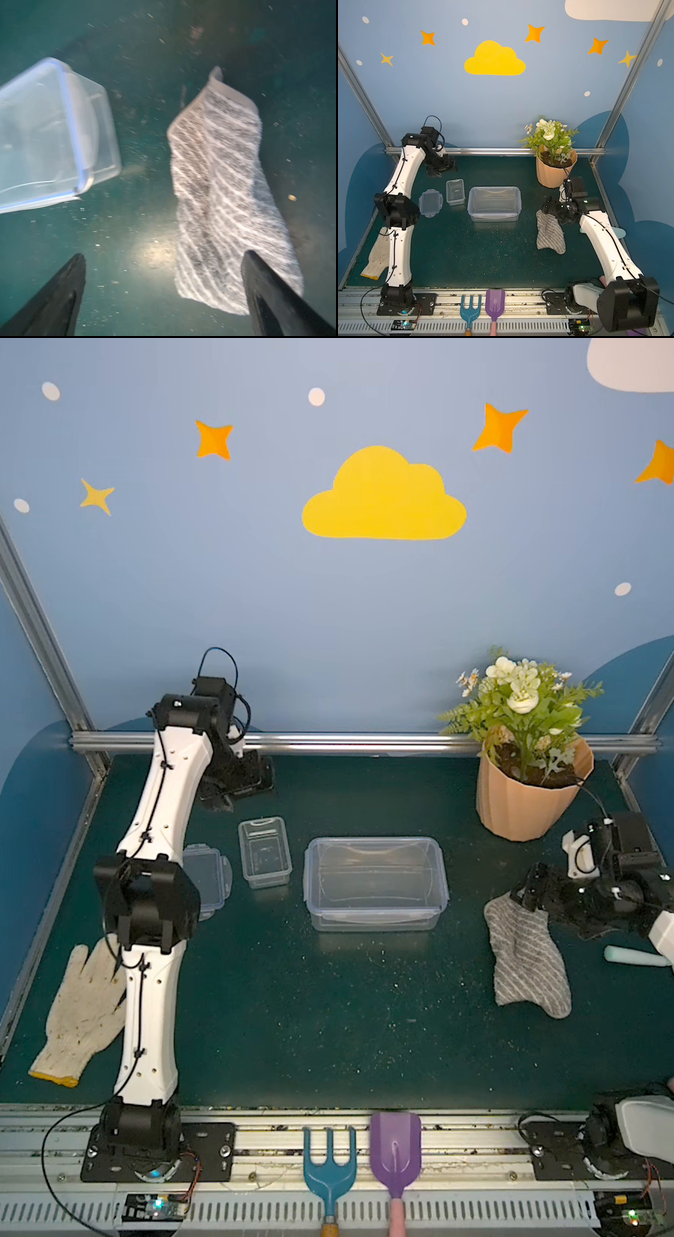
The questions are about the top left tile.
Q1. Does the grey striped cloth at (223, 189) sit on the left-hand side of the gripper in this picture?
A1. nope

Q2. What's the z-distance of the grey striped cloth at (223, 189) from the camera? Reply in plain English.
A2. From where the picture was taken, the grey striped cloth at (223, 189) is about 168 mm away.

